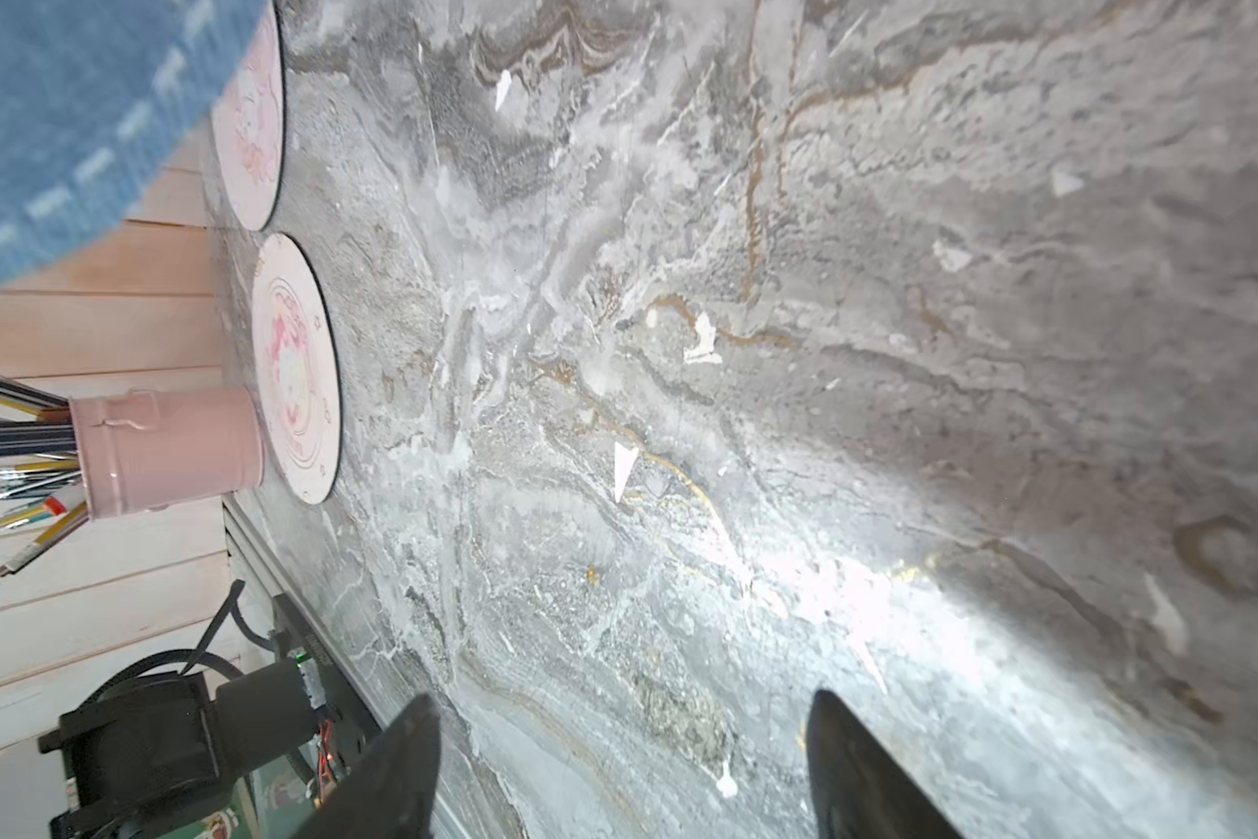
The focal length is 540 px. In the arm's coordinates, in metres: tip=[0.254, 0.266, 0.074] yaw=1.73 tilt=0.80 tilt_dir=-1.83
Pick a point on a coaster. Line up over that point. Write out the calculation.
Coaster: at (291, 335)
Spot straight below the gripper: (801, 597)
Offset right in the picture ~ -0.387 m
Offset up in the picture ~ 0.055 m
Picture right, in the arm's axes = (cos(yaw), sin(yaw)) = (cos(1.73), sin(1.73)) = (-0.159, 0.987)
Picture up, in the arm's axes = (-sin(yaw), cos(yaw)) = (-0.987, -0.159)
Move = offset right * picture right + offset up * picture up = -0.387 * (-0.159, 0.987) + 0.055 * (-0.987, -0.159) = (0.007, -0.391) m
New position = tip + move = (0.254, 0.266) + (0.007, -0.391) = (0.261, -0.125) m
Distance to move = sqrt(0.007**2 + (-0.391)**2) = 0.391 m
Lined up to begin with (within 0.02 m)? 0.391 >= 0.02, so no
